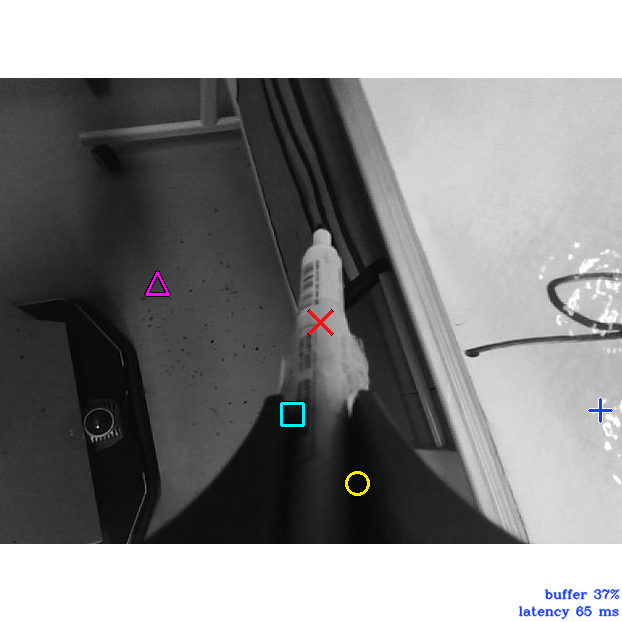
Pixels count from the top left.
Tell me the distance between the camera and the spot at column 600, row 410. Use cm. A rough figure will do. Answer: Maybe 23 cm.
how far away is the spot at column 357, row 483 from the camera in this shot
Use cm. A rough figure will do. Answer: Somewhere near 9 cm.
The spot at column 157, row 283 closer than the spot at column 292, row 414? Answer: Nope.
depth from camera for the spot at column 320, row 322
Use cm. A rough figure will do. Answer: Estimated at 13 cm.
